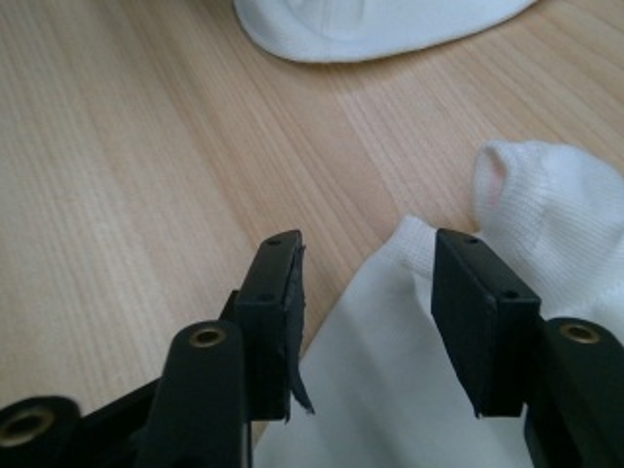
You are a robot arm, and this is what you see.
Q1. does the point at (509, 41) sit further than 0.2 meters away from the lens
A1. No

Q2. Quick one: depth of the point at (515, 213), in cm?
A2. 10.6 centimeters

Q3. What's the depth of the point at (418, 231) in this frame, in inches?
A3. 4.9 inches

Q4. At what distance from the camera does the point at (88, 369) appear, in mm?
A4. 113 millimeters

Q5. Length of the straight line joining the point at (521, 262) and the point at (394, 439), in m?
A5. 0.054 meters

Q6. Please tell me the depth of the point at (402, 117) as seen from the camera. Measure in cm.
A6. 14.1 centimeters

